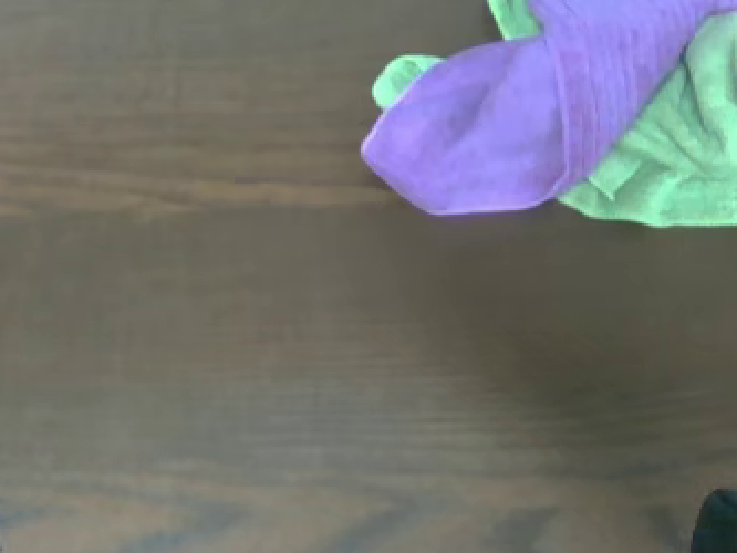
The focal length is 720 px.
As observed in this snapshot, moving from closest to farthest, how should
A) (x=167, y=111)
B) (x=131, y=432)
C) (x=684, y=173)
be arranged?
(x=131, y=432) < (x=684, y=173) < (x=167, y=111)

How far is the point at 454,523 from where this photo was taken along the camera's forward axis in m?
0.359

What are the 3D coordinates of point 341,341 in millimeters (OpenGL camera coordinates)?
(-15, -37, -402)

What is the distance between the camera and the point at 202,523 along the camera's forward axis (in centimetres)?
35.5

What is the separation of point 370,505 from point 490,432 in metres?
0.074

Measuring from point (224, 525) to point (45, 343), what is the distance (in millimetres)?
146

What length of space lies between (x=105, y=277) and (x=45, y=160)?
99mm

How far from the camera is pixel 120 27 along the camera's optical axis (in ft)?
1.662

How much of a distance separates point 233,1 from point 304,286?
0.784 feet

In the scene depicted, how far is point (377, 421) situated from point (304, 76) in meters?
0.243

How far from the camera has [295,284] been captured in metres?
0.417

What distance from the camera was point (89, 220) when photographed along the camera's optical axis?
433 millimetres

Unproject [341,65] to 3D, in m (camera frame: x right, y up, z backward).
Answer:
(-0.019, 0.145, -0.495)

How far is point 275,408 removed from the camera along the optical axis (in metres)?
0.383

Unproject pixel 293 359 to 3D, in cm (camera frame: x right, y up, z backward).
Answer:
(-4.2, -4.6, -39.6)

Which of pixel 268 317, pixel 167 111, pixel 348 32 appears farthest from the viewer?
pixel 348 32

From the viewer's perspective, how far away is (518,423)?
384 mm

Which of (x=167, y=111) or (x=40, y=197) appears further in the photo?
(x=167, y=111)

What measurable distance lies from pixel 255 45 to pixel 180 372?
0.243m

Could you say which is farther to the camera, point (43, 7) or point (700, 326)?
point (43, 7)

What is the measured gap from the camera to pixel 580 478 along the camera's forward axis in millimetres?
371

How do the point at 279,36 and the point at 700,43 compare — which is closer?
the point at 700,43

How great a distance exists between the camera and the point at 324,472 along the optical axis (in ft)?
1.209
